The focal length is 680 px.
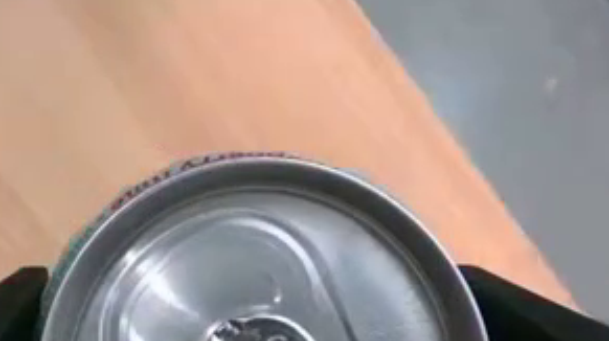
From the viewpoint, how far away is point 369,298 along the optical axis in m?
0.08

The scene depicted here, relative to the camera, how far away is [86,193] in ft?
0.84

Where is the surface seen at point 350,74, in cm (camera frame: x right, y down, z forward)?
(1.8, -4.0, 29.5)

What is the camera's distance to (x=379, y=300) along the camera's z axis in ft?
0.28

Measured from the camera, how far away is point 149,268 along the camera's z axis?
80mm

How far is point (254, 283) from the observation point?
8.1 cm

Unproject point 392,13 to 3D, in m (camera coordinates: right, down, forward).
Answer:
(0.173, -0.321, 1.450)

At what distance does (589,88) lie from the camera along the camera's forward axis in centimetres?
152.4

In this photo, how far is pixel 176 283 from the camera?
0.261ft

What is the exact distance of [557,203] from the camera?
1446 mm

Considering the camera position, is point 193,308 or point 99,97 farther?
point 99,97

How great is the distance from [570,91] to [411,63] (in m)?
0.34

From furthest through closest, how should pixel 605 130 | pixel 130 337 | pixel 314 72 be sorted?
1. pixel 605 130
2. pixel 314 72
3. pixel 130 337

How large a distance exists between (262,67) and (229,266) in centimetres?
21.1

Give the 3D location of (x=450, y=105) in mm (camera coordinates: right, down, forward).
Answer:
(287, -129, 1435)

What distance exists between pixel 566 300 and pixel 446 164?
7.4 cm

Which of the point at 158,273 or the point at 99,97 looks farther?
the point at 99,97

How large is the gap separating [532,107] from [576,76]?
12.9 cm

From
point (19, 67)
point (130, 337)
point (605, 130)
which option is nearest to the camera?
point (130, 337)

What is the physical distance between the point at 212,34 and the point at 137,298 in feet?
0.71

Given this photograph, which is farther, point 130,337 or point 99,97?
point 99,97

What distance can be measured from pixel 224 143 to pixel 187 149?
0.01 metres

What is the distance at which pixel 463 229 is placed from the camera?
0.957 feet
